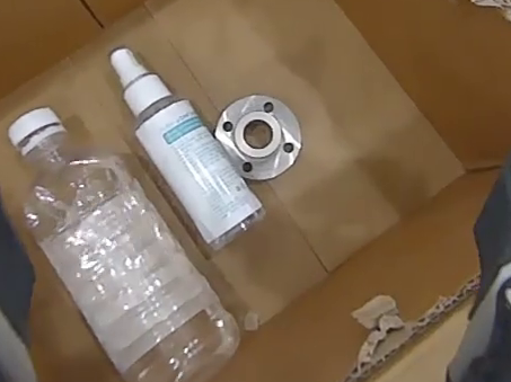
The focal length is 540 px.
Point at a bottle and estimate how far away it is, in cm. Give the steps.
Position in the image: (151, 310)
Edges: (63, 282), (161, 216)
Apparent span = sqrt((161 - 63)^2 + (282 - 216)^2) = 118 px
True span: about 6.8 cm
Depth = focal length * true span / apparent span = 540 * 6.8 / 118 = 31.1 cm
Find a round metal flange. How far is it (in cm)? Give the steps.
Position in the image: (256, 129)
Edges: (235, 101), (287, 168)
Apparent span = sqrt((287 - 235)^2 + (168 - 101)^2) = 85 px
True span: about 5.5 cm
Depth = focal length * true span / apparent span = 540 * 5.5 / 85 = 34.9 cm
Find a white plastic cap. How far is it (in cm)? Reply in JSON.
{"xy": [147, 87], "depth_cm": 33.8}
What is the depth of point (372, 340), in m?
0.204
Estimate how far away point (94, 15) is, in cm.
35.3
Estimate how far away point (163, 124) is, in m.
0.327
